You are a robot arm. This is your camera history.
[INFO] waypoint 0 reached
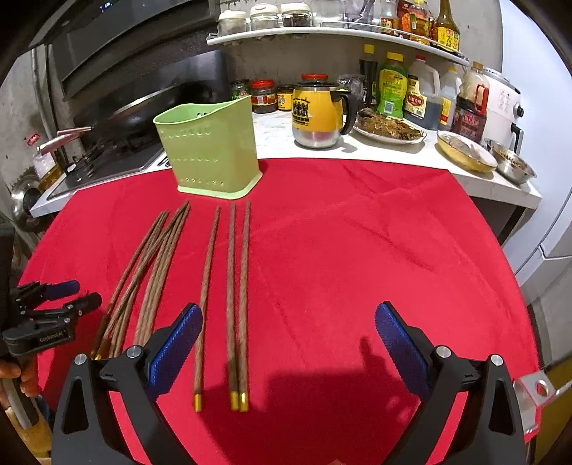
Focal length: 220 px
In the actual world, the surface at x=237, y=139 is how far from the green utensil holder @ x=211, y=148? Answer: 3.6 centimeters
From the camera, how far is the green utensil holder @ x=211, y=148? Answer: 25.4 centimeters
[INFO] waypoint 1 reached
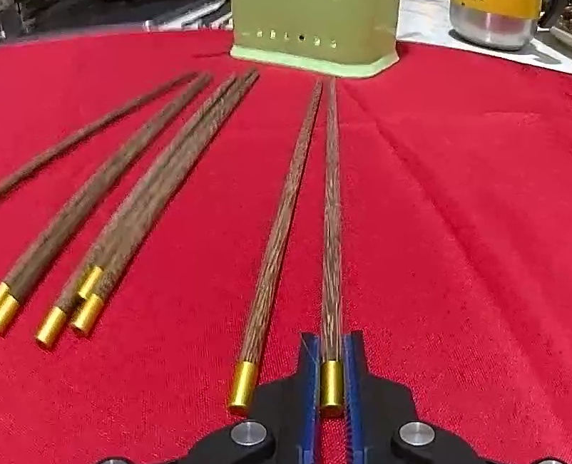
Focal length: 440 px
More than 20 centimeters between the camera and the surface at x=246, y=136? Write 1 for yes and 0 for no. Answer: 1
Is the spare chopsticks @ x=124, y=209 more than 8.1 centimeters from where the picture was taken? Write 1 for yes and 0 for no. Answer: 1
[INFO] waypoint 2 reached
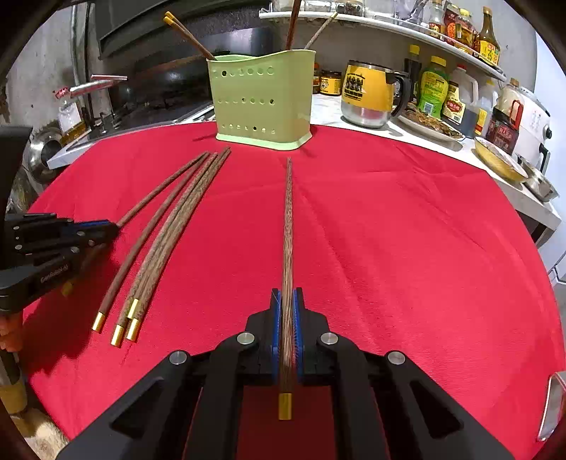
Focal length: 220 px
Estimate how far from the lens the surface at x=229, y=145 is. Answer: 28.7 centimeters
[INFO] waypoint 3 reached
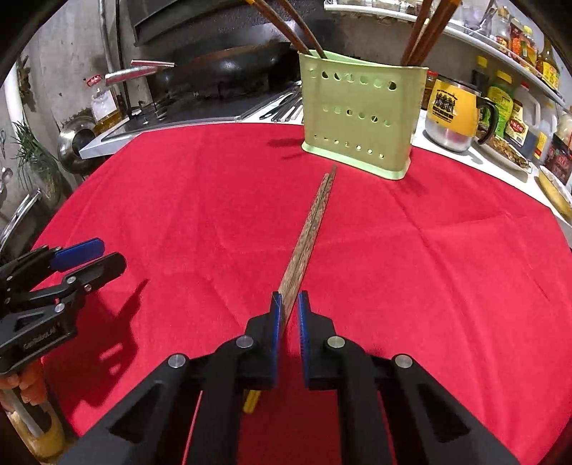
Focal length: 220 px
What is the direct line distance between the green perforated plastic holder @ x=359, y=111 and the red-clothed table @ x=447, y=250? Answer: 16.4 centimeters
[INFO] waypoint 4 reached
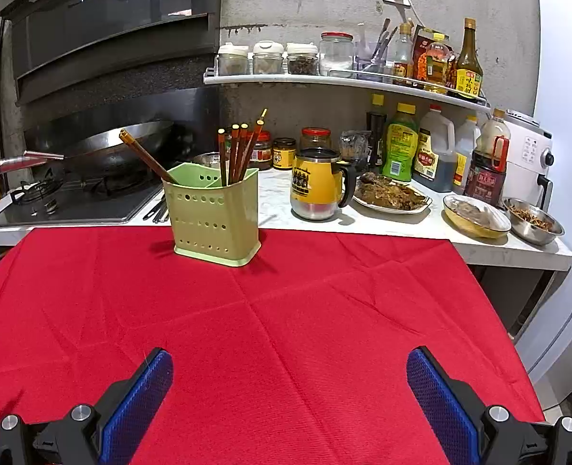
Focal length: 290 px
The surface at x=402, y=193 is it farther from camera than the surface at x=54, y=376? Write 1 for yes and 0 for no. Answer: 1
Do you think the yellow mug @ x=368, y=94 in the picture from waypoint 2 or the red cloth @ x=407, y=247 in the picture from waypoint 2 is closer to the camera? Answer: the red cloth
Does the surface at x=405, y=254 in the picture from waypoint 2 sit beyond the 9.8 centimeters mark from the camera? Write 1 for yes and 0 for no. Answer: 1
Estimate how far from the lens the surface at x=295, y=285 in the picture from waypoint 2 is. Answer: 14.1 centimeters
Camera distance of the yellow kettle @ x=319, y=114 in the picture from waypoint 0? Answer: 34.8 centimeters
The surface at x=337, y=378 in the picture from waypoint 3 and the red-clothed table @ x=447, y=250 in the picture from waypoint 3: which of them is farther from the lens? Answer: the red-clothed table @ x=447, y=250 in the picture from waypoint 3
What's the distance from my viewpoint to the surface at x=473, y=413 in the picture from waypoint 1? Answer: 11.7 centimeters
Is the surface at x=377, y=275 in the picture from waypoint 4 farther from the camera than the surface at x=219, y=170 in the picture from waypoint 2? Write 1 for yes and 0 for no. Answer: 1
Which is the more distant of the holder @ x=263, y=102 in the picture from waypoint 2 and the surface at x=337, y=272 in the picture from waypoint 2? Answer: the holder @ x=263, y=102 in the picture from waypoint 2
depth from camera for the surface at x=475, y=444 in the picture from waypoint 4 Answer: 5.0 centimeters
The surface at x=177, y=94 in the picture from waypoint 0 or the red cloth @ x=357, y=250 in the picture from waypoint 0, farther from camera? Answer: the surface at x=177, y=94 in the picture from waypoint 0
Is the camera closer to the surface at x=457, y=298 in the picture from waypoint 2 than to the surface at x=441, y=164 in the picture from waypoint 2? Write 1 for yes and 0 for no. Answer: 1
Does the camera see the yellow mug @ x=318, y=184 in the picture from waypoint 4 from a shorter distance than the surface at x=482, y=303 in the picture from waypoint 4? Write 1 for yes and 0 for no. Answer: 0
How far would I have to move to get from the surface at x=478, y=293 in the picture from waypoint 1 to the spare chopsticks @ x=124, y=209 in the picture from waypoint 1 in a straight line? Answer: 15.7 centimeters
